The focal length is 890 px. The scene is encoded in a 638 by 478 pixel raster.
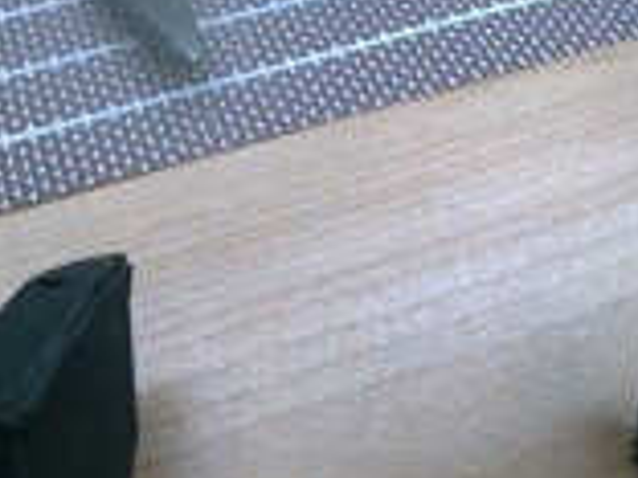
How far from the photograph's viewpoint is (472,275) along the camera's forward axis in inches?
4.68

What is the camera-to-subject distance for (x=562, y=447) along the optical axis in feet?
0.35

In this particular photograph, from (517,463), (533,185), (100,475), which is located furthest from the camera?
(533,185)

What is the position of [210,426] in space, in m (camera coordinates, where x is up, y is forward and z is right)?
(-0.023, 0.107, -0.013)

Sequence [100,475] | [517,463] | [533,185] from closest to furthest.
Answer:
1. [100,475]
2. [517,463]
3. [533,185]

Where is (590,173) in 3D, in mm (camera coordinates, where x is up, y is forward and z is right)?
(9, 128, 39)

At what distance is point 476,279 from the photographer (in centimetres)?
11.8

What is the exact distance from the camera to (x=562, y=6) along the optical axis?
0.477 feet

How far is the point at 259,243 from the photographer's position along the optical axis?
0.12m

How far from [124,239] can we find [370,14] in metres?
0.06

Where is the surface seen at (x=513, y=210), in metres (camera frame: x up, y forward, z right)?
(0.004, 0.124, 0.027)

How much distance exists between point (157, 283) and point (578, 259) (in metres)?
0.06

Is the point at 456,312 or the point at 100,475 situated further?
the point at 456,312

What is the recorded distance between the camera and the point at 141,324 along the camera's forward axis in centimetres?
11.4

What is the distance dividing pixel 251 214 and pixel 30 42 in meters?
0.05

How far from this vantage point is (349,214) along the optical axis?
12.3cm

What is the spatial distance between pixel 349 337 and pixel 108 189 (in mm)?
40

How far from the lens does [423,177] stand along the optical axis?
0.13 m

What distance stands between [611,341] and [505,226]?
21mm

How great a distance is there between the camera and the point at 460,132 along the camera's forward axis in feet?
0.43
